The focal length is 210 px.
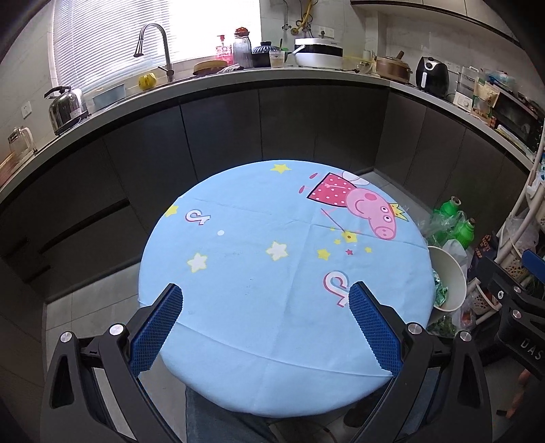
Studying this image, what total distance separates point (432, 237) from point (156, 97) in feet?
4.535

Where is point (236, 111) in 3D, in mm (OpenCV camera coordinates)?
(-134, -497, 781)

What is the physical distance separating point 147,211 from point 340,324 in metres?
0.927

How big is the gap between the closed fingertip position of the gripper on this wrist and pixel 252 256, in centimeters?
21.6

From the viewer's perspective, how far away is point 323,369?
21.3 centimetres

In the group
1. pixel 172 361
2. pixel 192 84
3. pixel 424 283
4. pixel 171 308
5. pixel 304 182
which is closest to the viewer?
pixel 171 308

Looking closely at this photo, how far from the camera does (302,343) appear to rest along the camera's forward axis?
0.241 metres

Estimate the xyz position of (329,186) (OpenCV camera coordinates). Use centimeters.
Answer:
(14.6, -10.0, 47.0)

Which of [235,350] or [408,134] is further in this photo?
[408,134]

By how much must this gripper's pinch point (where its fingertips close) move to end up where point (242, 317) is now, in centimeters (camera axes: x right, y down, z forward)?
(-3.5, 8.7, 14.0)

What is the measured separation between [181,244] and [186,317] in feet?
0.480

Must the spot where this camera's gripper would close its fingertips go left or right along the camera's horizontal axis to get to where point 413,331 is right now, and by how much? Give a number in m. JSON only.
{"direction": "right", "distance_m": 0.059}

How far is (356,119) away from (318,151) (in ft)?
1.180

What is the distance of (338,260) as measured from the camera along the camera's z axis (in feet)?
1.083

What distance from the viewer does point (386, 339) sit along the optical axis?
69mm

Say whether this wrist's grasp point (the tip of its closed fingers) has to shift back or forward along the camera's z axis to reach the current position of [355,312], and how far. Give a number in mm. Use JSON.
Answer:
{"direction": "back", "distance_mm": 26}

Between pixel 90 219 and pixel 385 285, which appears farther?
pixel 90 219

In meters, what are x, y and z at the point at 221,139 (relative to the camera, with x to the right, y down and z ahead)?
(-0.201, -0.390, 0.836)

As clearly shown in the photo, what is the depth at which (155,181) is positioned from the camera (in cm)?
80.1

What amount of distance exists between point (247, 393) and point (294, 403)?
5.9cm

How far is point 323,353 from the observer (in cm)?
22.9

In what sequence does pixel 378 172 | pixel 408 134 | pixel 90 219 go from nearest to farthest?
pixel 90 219 < pixel 408 134 < pixel 378 172

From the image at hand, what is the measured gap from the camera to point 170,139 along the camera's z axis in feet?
2.370

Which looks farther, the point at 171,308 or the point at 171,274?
the point at 171,274

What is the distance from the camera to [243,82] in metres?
0.698

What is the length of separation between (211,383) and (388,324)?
23.5cm

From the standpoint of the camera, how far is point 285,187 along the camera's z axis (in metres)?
0.472
